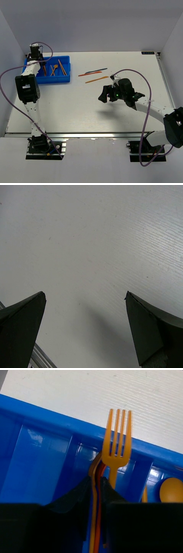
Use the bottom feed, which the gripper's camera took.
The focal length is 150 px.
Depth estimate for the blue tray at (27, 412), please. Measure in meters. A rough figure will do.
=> 0.12 meters.
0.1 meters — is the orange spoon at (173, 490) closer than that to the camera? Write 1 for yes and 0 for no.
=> 0
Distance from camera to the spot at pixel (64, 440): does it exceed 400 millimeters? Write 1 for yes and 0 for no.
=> 0
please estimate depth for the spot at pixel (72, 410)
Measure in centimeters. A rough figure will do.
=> Roughly 21 centimeters.
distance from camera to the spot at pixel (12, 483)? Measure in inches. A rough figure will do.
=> Estimated at 8 inches.
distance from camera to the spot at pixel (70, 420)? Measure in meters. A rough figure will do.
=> It's about 0.12 meters away.
